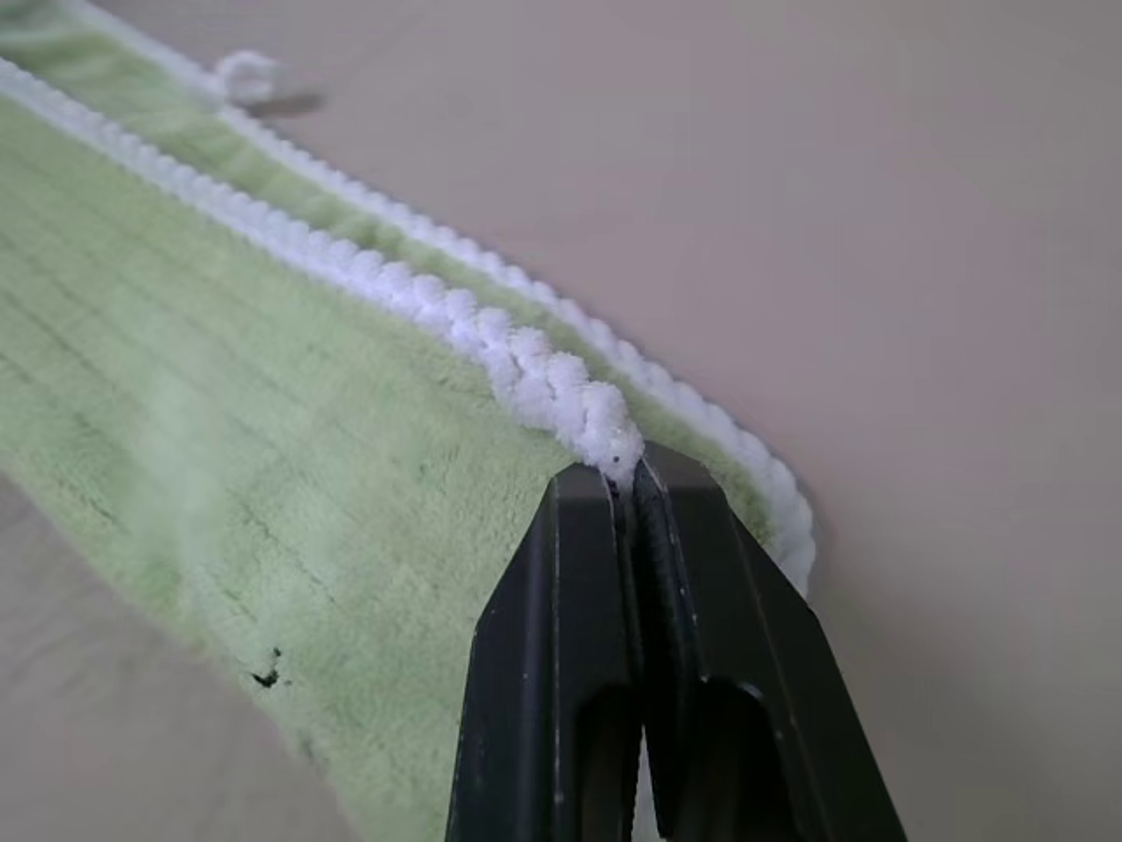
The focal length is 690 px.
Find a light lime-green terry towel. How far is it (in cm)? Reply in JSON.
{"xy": [302, 465], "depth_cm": 12.2}
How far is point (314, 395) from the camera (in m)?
0.129
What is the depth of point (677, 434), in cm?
11.7
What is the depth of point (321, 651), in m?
0.105
